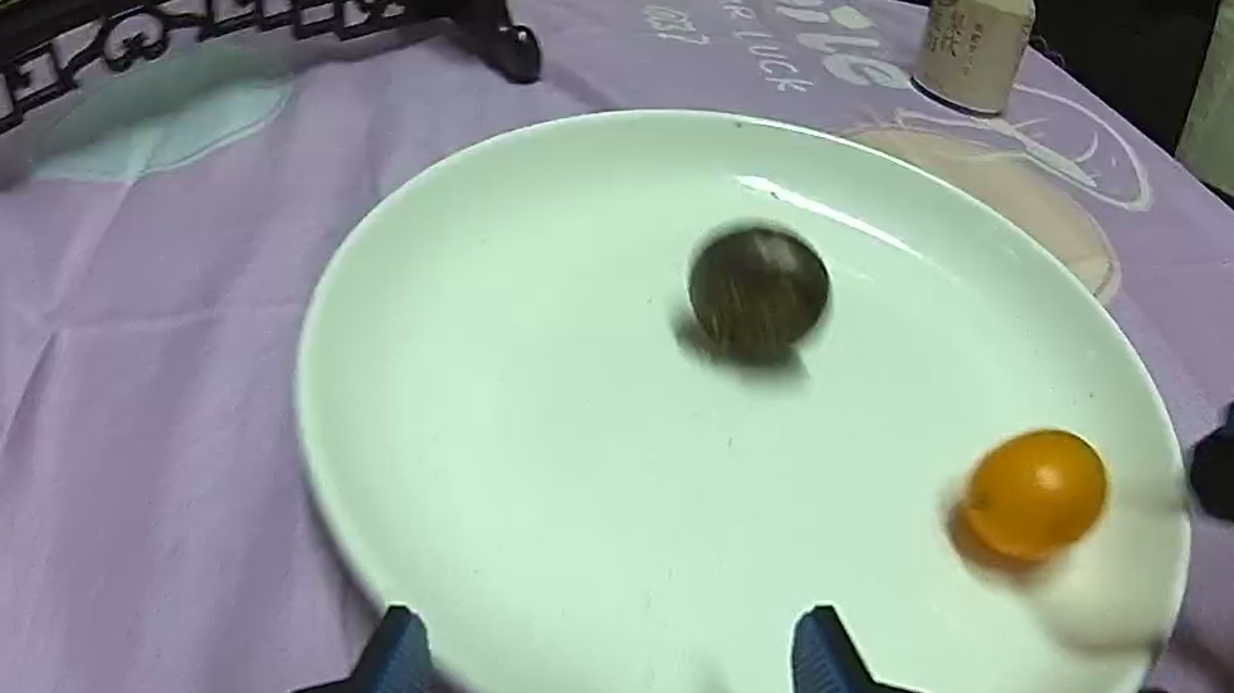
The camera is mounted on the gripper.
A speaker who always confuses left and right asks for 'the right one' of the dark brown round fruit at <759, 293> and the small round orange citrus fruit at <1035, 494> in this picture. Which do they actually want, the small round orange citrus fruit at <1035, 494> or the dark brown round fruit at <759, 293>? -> the dark brown round fruit
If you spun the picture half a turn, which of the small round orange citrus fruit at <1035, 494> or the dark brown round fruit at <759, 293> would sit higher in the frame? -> the small round orange citrus fruit
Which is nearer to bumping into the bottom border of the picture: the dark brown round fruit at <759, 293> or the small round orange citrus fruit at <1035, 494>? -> the small round orange citrus fruit
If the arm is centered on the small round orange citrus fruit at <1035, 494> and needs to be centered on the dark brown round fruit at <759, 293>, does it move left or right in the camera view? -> left
